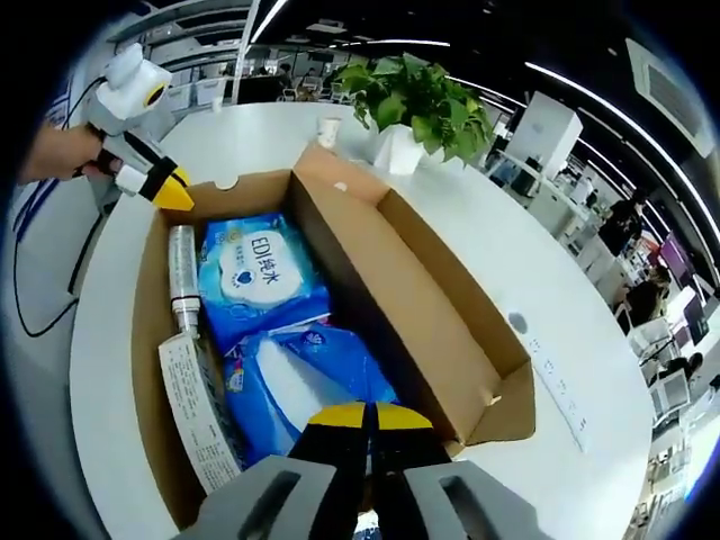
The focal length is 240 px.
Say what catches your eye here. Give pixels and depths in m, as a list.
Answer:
- crumpled blue soft wipes pack [295, 381]: 0.125 m

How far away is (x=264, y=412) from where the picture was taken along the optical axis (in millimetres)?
107

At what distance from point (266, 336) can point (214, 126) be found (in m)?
0.92

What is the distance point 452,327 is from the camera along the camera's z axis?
0.22m

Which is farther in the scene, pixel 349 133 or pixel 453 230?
pixel 349 133

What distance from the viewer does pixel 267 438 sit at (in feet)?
0.32

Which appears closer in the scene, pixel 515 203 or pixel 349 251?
pixel 349 251

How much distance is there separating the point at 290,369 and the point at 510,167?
413.4 cm

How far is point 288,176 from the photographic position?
233mm

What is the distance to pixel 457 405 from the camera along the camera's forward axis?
12.9 cm

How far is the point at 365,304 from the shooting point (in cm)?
15.9

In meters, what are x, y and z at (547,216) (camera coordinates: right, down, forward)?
(2.148, -0.893, 2.187)

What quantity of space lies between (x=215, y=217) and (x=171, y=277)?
93 millimetres

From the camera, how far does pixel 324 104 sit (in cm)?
119.8

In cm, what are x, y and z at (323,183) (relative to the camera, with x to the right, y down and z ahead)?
(-5.4, -12.6, 25.8)

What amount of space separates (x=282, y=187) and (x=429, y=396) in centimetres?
25.1

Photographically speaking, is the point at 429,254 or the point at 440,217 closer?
the point at 429,254

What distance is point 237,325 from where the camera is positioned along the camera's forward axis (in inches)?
6.18
